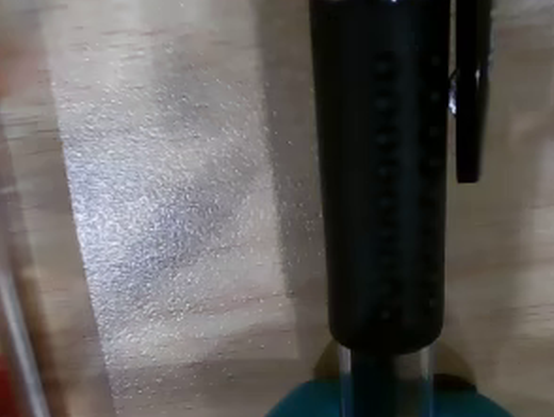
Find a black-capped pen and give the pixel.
column 379, row 127
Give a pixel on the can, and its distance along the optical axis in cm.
not in view
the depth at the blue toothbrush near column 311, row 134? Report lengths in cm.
no blue toothbrush in this image
